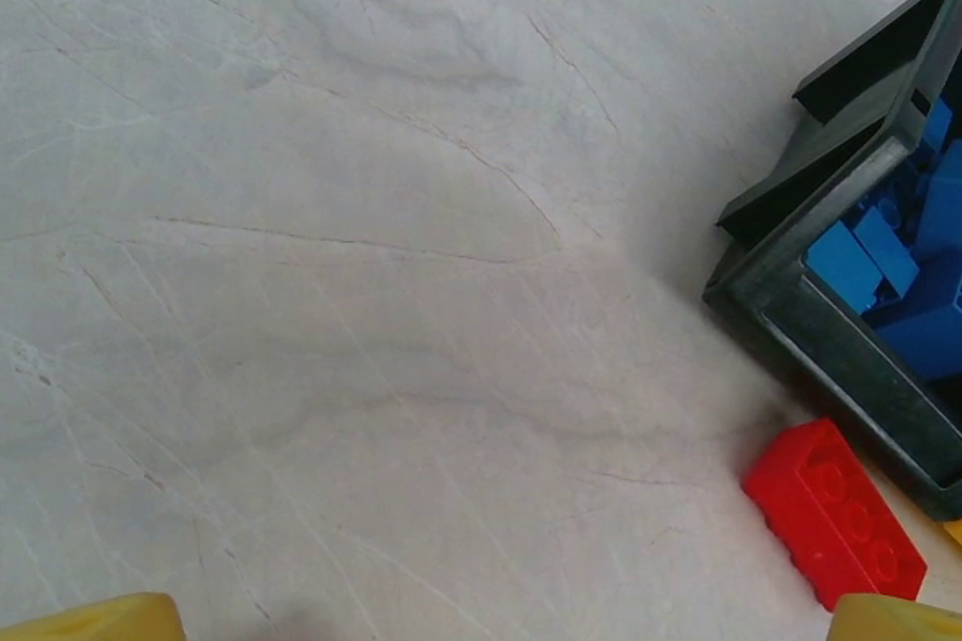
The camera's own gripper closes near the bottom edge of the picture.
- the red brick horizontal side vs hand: right
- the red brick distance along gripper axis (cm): 10.0
